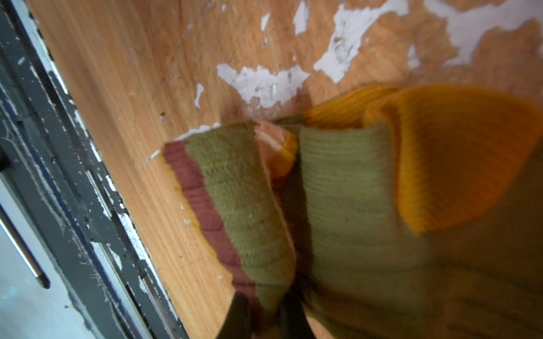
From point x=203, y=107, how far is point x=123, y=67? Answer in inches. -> It's about 1.9 inches.
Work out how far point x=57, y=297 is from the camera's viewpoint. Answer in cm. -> Somewhere near 19.9 centimeters.
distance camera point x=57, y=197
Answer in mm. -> 148 millimeters.
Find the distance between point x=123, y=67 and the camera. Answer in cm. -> That's 9.7 centimeters.
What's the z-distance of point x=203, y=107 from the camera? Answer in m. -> Point x=203, y=107 sits about 0.091 meters away.
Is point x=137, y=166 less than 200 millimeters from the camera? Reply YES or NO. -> YES
